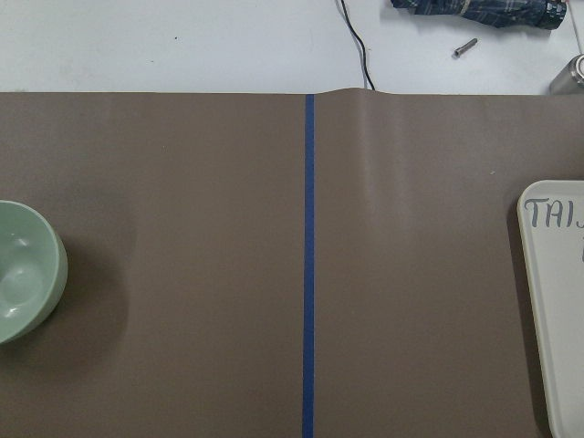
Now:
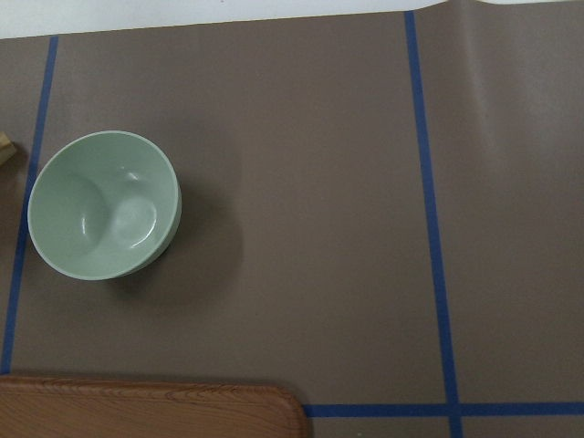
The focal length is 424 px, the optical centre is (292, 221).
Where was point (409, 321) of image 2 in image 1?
[279, 399]
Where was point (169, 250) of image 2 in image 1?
[54, 317]
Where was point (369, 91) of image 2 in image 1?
[265, 169]
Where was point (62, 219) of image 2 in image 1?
out of view
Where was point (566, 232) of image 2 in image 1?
[433, 316]
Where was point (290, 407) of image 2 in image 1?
out of view
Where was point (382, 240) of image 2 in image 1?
[263, 316]
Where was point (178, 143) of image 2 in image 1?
[77, 209]
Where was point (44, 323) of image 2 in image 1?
out of view
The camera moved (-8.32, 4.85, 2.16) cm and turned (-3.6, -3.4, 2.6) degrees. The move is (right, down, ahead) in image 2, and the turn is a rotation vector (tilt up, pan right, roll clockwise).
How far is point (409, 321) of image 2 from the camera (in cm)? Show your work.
Same point in image 1: (279, 399)
Lens distortion: small
With the camera's turn undone = (279, 399) rotated by (3.6, 3.4, -2.6) degrees = (311, 368)
Shift in x = 311 − 409 = -98 px
Pixels from centre = 311 − 292 = 19 px
Depth = (focal length × move right − pixels from centre × move ahead) / shift = (424 × (-8.32) − 19 × 2.16) / (-98) = (-3527.68 − 41.04) / (-98) = -3568.72 / (-98) = 36.4 cm
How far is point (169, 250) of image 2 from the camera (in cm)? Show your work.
Same point in image 1: (54, 317)
Lens distortion: small
With the camera's turn undone = (54, 317) rotated by (3.6, 3.4, -2.6) degrees = (93, 297)
Shift in x = 93 − 169 = -76 px
Pixels from centre = 93 − 292 = -199 px
Depth = (focal length × move right − pixels from centre × move ahead) / shift = (424 × (-8.32) − (-199) × 2.16) / (-76) = (-3527.68 − (-429.84)) / (-76) = -3097.84 / (-76) = 40.8 cm
